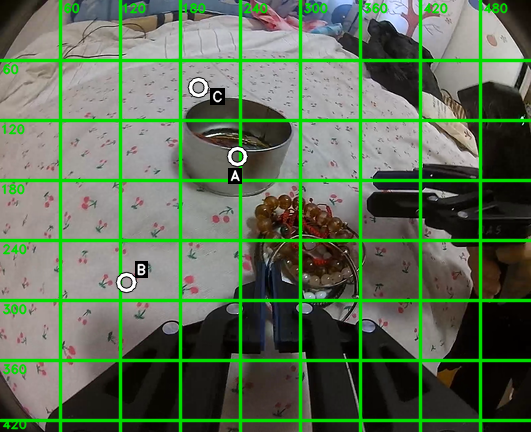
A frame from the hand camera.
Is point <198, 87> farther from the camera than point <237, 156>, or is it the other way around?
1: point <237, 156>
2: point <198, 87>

2

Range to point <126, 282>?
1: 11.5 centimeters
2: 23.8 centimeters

1

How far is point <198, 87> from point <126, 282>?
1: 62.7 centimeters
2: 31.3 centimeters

2

